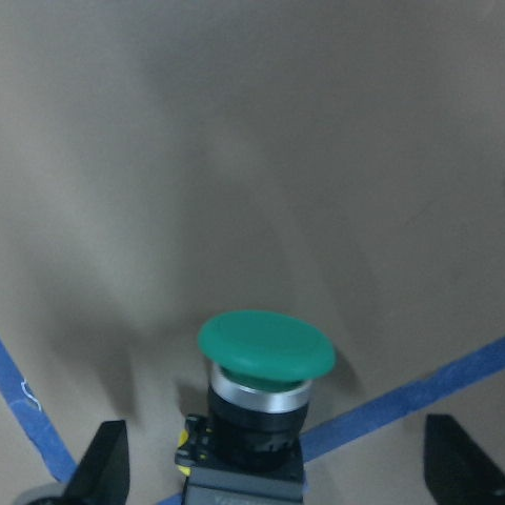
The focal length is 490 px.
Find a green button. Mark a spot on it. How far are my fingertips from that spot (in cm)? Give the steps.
Where the fingertips would meet: pixel (272, 429), depth ≈ 16.0 cm
Green button: pixel (258, 344), depth ≈ 13.2 cm
Ahead = object depth - fingertip depth = 13.2 - 16.0 = -2.8 cm
Right of the fingertips ≈ -0.6 cm
Down from the fingertips ≈ -3.3 cm
Total distance = √(ahead² + right² + down²) = √((-2.8)² + (-0.6)² + (-3.3)²) = 4.4 cm
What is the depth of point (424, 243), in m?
0.157
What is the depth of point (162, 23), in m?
0.150
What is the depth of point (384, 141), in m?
0.153
